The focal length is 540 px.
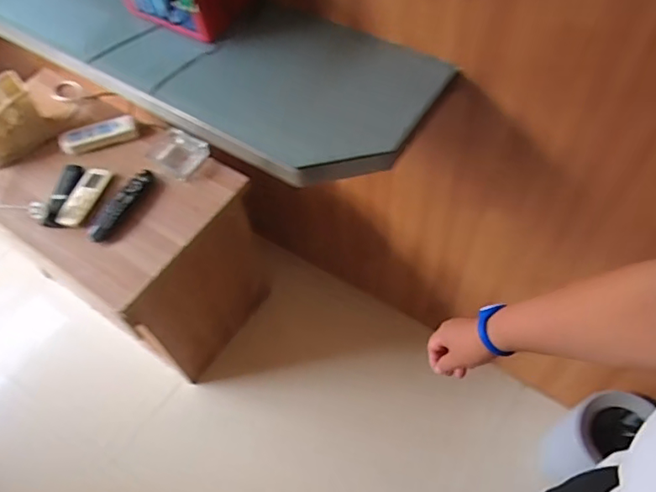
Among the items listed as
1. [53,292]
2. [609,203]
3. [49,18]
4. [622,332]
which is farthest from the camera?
[53,292]

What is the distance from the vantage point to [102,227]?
1.104m

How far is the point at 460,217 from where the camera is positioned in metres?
1.070

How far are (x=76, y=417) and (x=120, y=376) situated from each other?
14.5cm

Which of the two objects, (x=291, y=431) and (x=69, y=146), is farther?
(x=291, y=431)

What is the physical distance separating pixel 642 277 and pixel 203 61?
2.440 feet

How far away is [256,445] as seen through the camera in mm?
1391

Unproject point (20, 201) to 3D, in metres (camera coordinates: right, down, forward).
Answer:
(-0.662, -0.091, 1.170)

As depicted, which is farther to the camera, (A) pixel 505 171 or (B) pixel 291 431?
(B) pixel 291 431

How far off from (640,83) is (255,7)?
0.567m

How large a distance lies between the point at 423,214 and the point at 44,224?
77.6 centimetres

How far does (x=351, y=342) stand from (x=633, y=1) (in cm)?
113.6

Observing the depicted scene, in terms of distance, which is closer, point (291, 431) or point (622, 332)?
point (622, 332)

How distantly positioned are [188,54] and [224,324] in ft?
2.341

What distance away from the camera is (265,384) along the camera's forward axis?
1.433 metres

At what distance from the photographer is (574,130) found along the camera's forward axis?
773mm

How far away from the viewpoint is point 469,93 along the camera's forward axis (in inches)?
33.00

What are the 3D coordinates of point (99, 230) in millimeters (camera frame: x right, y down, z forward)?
(-465, -28, 1101)

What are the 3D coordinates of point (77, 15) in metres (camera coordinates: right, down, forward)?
(-0.520, -0.472, 1.173)

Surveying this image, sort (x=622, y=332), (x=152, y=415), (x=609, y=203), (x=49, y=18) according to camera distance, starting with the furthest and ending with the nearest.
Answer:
(x=152, y=415), (x=49, y=18), (x=609, y=203), (x=622, y=332)

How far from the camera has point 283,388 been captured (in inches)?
56.21

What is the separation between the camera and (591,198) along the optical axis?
84.5cm

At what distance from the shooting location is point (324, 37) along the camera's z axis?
907 millimetres
